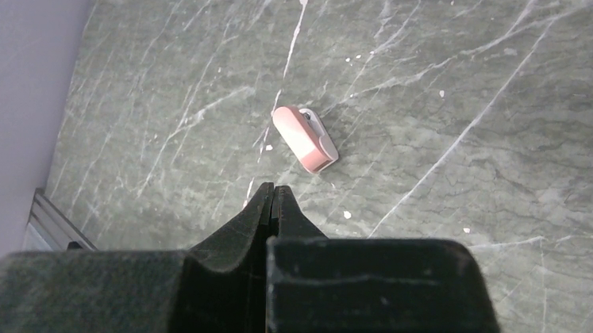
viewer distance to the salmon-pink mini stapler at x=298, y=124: 303 mm.
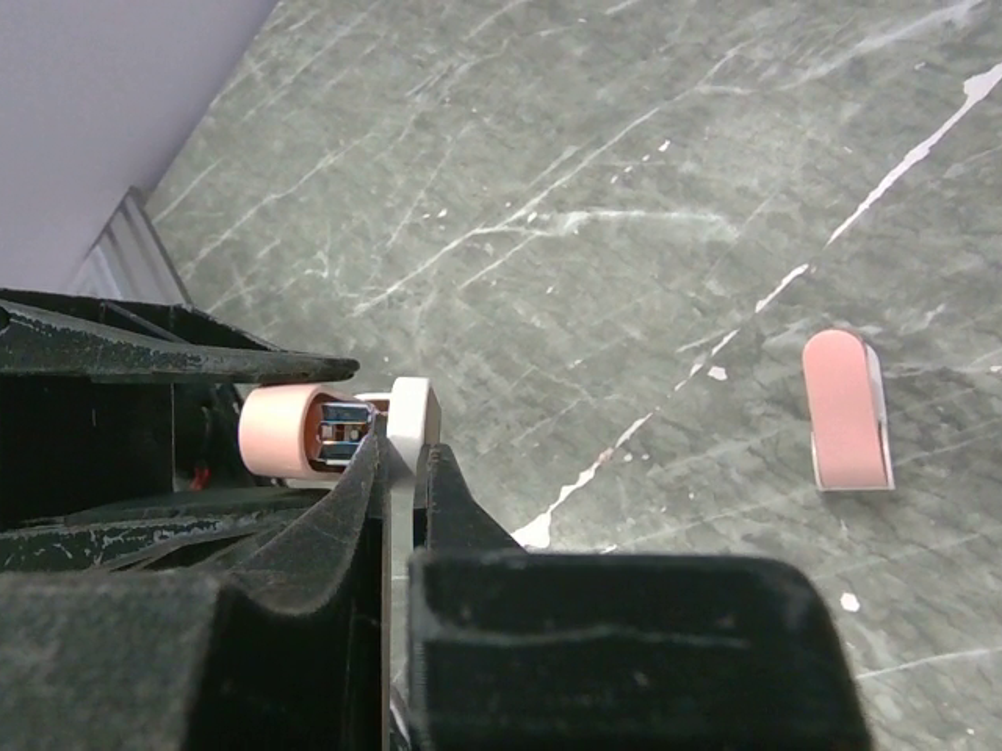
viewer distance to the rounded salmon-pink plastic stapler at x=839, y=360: 260 mm.
